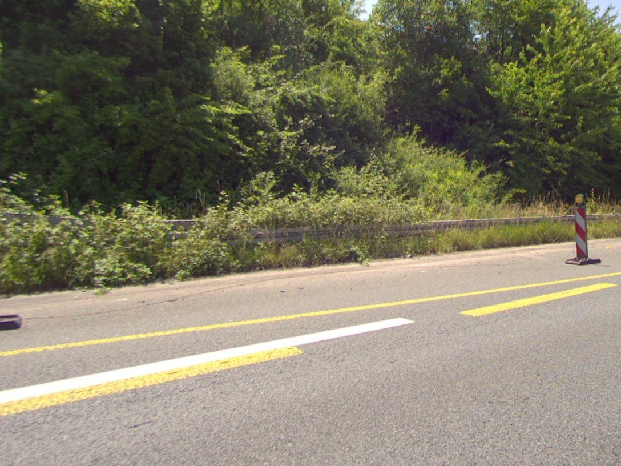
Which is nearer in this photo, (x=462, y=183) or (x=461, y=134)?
(x=462, y=183)

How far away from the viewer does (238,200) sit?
14570 mm

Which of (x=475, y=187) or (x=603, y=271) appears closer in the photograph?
(x=603, y=271)

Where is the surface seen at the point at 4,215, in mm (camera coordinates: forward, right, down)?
(9906, -4820, -307)

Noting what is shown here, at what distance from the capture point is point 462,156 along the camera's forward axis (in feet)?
71.2

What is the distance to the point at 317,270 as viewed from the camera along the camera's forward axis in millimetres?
11150

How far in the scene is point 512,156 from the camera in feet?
78.7

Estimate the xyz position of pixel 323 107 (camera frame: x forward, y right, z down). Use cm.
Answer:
(1769, 41, -380)

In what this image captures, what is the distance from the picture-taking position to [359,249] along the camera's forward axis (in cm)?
1232

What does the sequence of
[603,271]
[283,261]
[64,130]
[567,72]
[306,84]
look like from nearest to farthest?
[603,271] < [283,261] < [64,130] < [306,84] < [567,72]

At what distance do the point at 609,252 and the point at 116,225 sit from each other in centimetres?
1134

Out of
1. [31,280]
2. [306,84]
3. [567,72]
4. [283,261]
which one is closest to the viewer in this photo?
[31,280]

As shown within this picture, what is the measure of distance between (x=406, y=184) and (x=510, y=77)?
8.89m

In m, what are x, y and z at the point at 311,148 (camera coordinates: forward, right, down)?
(16.32, 0.06, -2.34)

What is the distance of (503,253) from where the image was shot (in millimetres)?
13717

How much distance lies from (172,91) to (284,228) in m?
5.21

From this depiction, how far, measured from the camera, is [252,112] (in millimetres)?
16202

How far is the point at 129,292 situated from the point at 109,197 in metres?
5.15

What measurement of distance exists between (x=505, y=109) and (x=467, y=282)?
17049 millimetres

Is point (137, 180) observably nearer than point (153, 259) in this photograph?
No

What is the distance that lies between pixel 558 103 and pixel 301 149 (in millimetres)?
14457

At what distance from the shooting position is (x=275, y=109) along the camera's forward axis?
16.9 m

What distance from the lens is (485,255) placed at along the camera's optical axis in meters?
13.3
